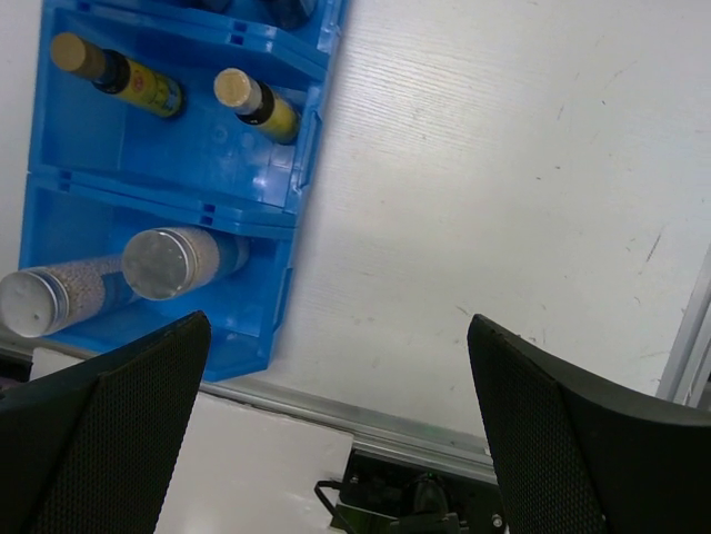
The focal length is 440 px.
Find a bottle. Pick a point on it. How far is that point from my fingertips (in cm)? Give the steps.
Where the fingertips would meet: at (337, 322), depth: about 14.9 cm
Bottle: at (114, 75), depth: about 35.8 cm
Ahead = object depth - fingertip depth = 35.8 - 14.9 = 20.9 cm
Right of the fingertips: about -19.4 cm
Down from the fingertips: about -18.2 cm
Distance = sqrt(ahead^2 + right^2 + down^2) = sqrt(20.9^2 + (-19.4)^2 + (-18.2)^2) = 33.8 cm
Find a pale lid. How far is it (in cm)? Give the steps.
Position in the image: (78, 56)
Edge pixels: (72, 72), (85, 40)
Size in pixels = sqrt((85 - 72)^2 + (72 - 40)^2) = 35 px
Real size: about 2.6 cm
Depth = focal length * real size / size in pixels = 440 * 2.6 / 35 = 32.7 cm
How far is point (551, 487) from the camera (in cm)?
8.6
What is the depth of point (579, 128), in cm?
44.4
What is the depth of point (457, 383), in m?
0.50
